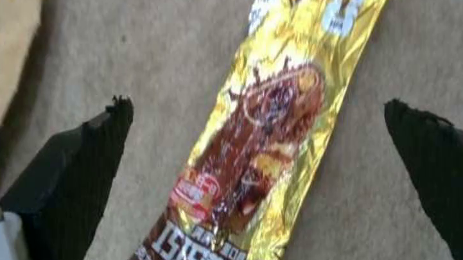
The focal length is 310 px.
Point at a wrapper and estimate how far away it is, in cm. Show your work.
Position in the image: (210, 255)
Opposite edges: (215, 106), (320, 159)
Size in the image = √((320 - 215)² + (159 - 106)²) = 118 px
True size ≈ 7.2 cm
Distance from the camera = focal length · true size / size in the image = 310 · 7.2 / 118 = 18.9 cm
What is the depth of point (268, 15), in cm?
21.4
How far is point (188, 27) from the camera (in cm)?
23.9
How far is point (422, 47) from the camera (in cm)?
19.9
